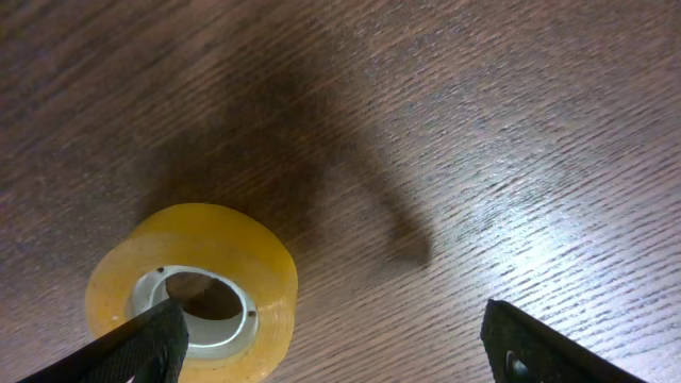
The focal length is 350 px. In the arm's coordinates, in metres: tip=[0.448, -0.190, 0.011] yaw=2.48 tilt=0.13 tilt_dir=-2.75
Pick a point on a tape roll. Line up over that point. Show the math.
Tape roll: at (197, 235)
Where the gripper would land: (333, 276)
Error right in the image ≈ -0.035 m
Error up in the image ≈ 0.025 m
Image right, in the arm's axes = (cos(yaw), sin(yaw)) = (cos(2.48), sin(2.48)) = (-0.789, 0.614)
Image up, in the arm's axes = (-sin(yaw), cos(yaw)) = (-0.614, -0.789)
Move = error right × image right + error up × image up = -0.035 × (-0.789, 0.614) + 0.025 × (-0.614, -0.789) = (0.012, -0.041) m
Target = tip + move = (0.448, -0.190) + (0.012, -0.041) = (0.460, -0.231) m
Distance to move = √(0.012² + (-0.041)²) = 0.043 m
Already lined up (within 0.02 m)? 0.043 ≥ 0.02, so no
